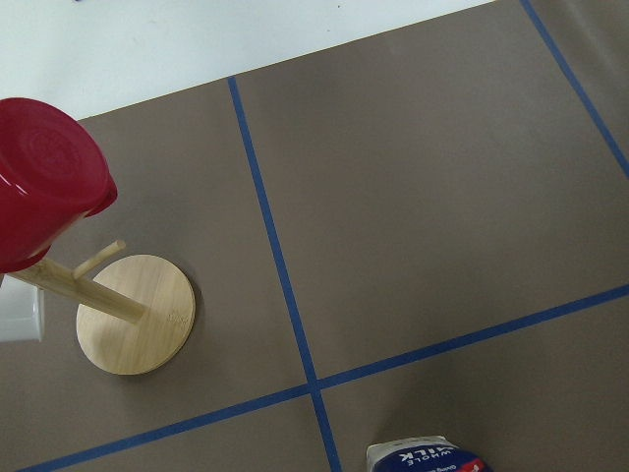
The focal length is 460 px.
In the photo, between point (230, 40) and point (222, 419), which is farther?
point (230, 40)

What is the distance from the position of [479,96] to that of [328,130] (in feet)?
0.60

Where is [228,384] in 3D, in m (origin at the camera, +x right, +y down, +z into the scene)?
(-0.087, 0.147, 0.460)

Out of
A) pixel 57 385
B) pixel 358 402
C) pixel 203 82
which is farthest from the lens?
pixel 203 82

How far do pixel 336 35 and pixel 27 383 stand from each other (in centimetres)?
58.0

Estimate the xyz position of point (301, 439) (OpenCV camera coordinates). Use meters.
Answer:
(-0.013, 0.192, 0.438)

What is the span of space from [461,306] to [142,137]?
0.43 meters

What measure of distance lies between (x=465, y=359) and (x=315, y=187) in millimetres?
242

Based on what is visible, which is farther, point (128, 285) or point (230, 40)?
point (230, 40)

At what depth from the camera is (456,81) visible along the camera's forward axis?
21.94 inches

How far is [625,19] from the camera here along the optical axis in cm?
56.4

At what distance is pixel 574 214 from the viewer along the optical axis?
1.602 ft

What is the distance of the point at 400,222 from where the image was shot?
502mm

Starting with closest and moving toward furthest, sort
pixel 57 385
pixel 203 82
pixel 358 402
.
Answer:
pixel 358 402
pixel 57 385
pixel 203 82

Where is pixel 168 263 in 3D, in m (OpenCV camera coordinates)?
(-0.159, 0.026, 0.497)

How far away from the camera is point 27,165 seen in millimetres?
222

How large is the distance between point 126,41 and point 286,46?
0.25 metres

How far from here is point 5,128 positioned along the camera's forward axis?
0.22m

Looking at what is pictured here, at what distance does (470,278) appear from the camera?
0.47 metres

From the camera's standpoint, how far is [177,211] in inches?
20.84

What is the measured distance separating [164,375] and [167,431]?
0.177ft

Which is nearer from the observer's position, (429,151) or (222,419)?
(222,419)

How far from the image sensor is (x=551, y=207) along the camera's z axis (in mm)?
493
